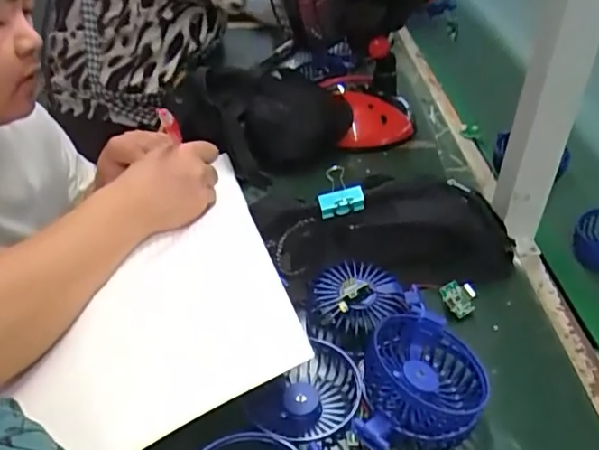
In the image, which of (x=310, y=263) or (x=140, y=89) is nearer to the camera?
(x=310, y=263)

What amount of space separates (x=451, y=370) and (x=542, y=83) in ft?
0.835

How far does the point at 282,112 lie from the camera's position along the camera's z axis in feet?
2.471

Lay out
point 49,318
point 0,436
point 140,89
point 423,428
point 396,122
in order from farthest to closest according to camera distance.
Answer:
point 140,89, point 396,122, point 49,318, point 423,428, point 0,436

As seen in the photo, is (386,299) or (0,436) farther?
(386,299)

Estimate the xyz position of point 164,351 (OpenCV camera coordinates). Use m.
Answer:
(-0.130, 0.121, 0.538)

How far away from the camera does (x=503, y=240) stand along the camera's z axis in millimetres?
536

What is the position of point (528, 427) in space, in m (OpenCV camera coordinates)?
(0.168, 0.149, 0.410)

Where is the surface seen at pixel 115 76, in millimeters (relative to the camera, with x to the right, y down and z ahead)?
(-319, -257, 965)

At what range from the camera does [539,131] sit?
0.508 meters

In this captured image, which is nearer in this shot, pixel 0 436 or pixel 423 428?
pixel 0 436

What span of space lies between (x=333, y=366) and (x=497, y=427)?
13.2 cm

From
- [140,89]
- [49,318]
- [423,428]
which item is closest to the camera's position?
[423,428]

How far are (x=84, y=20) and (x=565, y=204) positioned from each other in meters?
0.770

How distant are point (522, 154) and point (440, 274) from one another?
5.36 inches

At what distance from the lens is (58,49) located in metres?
0.975

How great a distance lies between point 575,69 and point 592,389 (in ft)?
0.860

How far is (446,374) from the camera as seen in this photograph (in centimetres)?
43.5

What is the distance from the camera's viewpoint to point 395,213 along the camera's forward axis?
20.73 inches

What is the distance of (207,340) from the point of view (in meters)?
0.533

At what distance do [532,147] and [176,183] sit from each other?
34.7cm

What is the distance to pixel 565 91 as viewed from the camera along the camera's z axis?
48.3 cm

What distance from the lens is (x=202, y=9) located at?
93.7 cm
